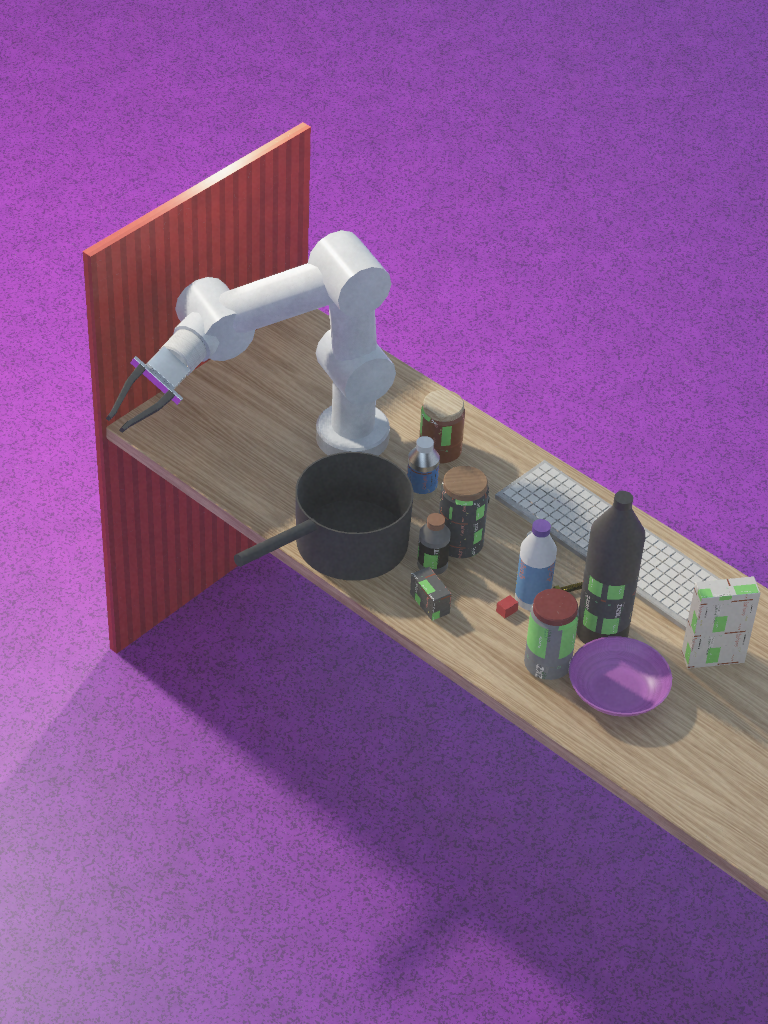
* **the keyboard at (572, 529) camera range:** 3.86 meters
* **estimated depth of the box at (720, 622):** 3.59 meters
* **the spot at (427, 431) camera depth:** 3.94 meters
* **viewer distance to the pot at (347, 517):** 3.87 meters
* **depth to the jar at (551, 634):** 3.55 meters
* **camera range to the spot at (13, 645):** 4.44 meters
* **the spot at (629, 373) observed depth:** 5.11 meters
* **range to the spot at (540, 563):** 3.66 meters
